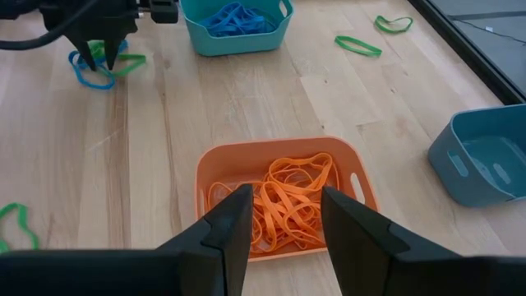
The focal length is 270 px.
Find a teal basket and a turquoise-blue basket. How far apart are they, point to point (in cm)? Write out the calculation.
Teal basket: at (210, 46), depth ≈ 36.9 cm
Turquoise-blue basket: at (485, 188), depth ≈ 26.2 cm
Gap in the image plane ≈ 34.6 cm
Depth gap = 36.9 − 26.2 = 10.7 cm
Distance = √(gap in the image plane² + depth gap²) = √(34.6² + 10.7²) = 36.2 cm
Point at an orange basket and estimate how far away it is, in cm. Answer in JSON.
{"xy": [234, 164], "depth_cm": 26.5}
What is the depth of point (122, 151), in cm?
29.7
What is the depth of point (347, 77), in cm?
39.8
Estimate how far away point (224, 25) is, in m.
0.39
